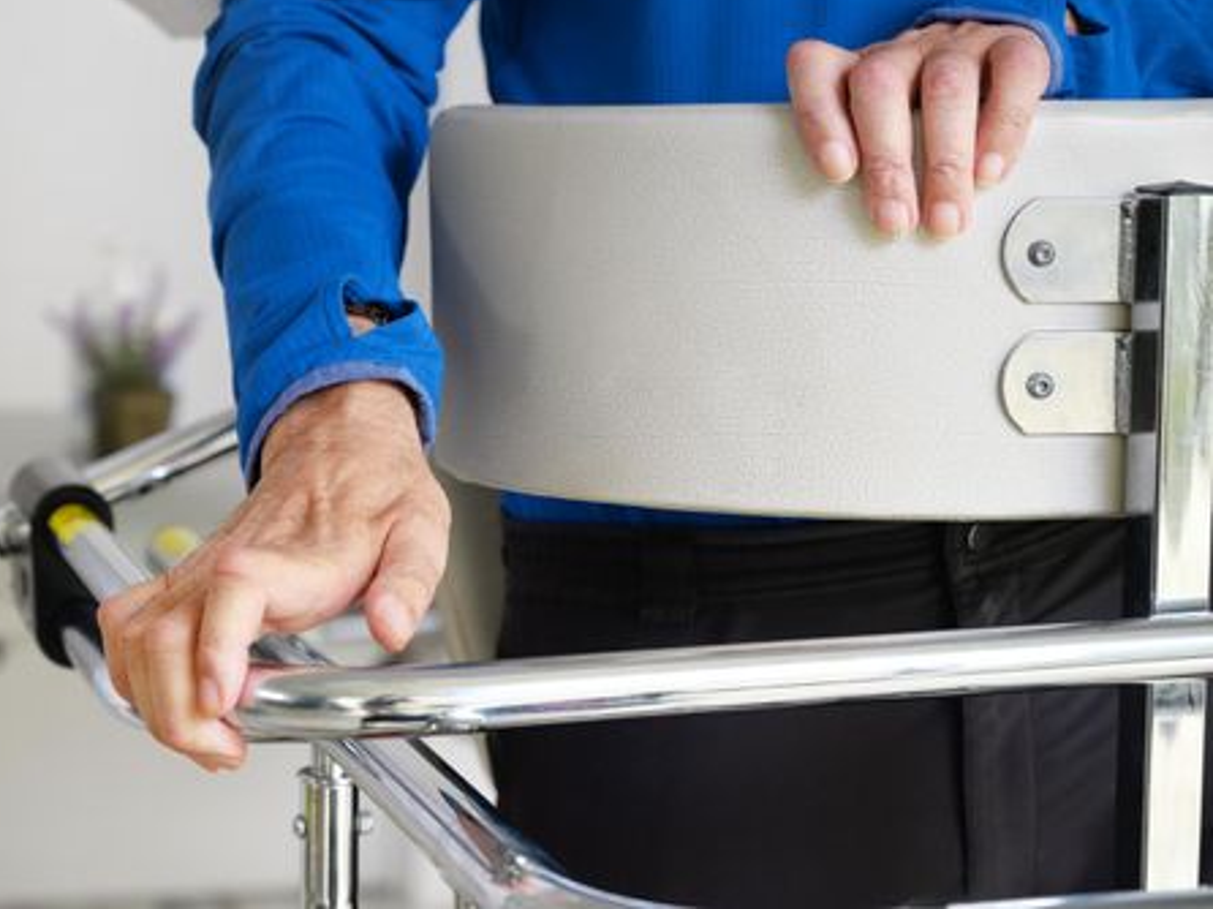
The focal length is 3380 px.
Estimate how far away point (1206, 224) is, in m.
1.67
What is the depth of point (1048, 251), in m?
1.68
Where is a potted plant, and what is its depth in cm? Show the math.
Location: (126, 363)
Endpoints: (126, 295), (126, 444)
Span in pixels = 444 - 295 = 149 px
Real span ≈ 19.0 cm
Distance from the camera = focal length · real span / span in pixels = 3380 · 19.0 / 149 = 431.0 cm
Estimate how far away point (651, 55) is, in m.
2.00
